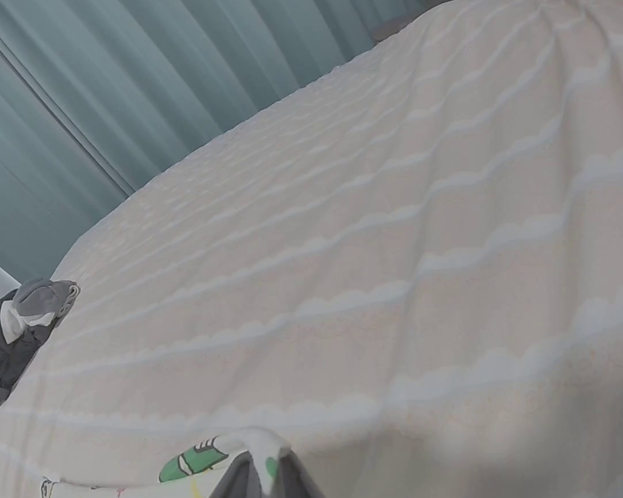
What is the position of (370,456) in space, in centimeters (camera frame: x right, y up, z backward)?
(3.3, -9.9, -12.4)

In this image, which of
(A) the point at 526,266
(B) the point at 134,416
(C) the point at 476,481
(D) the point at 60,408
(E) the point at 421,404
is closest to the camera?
(C) the point at 476,481

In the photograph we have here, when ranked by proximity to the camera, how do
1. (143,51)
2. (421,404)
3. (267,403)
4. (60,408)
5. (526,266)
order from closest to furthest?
(421,404), (526,266), (267,403), (60,408), (143,51)

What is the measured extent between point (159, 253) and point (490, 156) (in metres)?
0.480

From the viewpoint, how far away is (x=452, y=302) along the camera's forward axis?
0.165m

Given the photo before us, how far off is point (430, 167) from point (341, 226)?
0.324 feet

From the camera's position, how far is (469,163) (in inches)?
9.40

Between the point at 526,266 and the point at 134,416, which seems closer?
the point at 526,266

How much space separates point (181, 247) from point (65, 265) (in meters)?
0.961

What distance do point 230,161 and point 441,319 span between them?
2.015 feet

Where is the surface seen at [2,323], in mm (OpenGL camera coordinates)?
(-686, -142, -428)

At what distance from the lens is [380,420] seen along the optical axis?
13.6cm

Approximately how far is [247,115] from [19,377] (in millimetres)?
1280

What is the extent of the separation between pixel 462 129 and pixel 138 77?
1376mm

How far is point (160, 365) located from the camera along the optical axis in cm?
24.8

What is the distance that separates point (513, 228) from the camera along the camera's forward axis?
0.174m

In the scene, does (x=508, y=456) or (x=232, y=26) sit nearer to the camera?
(x=508, y=456)

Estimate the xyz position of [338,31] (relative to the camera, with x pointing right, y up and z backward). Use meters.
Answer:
(0.142, 0.915, -1.137)

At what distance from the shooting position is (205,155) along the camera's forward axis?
2.898 ft

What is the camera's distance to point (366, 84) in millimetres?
567

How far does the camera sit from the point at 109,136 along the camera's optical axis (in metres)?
1.239

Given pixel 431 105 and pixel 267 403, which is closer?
pixel 267 403

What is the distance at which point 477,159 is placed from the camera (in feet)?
0.774
